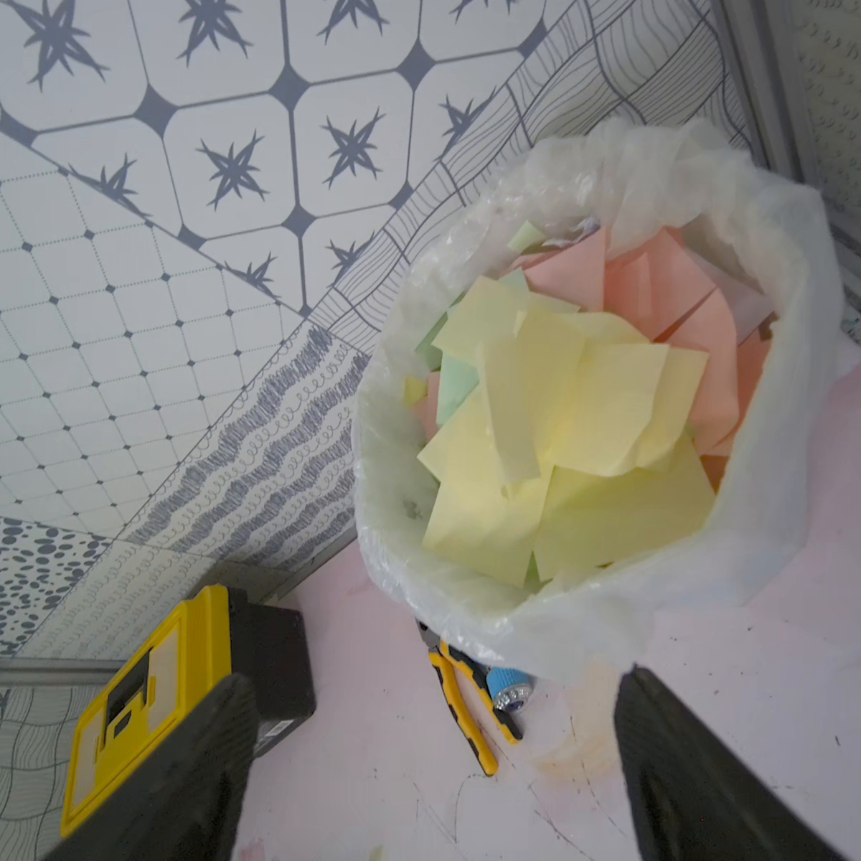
planar TCP move to the pale yellow sticky note seen at (605,410) = 68 mm right, then 7 mm up
fingertips to the pale yellow sticky note seen at (605,410) along approach axis = 111 mm
